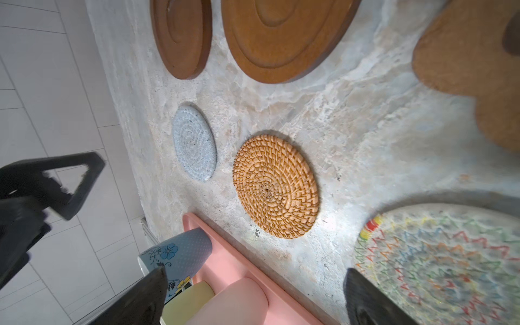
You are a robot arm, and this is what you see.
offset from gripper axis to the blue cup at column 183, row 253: Left 10.7 cm, down 15.3 cm.
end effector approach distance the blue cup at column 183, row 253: 15.2 cm.
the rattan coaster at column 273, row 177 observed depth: 18.4 cm.
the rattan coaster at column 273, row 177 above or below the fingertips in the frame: Above.
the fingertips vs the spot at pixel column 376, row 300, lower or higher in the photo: Higher.
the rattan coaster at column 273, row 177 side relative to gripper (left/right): Right.
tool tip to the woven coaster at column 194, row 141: 20.8 cm.
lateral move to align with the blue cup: Left 10.7 cm.
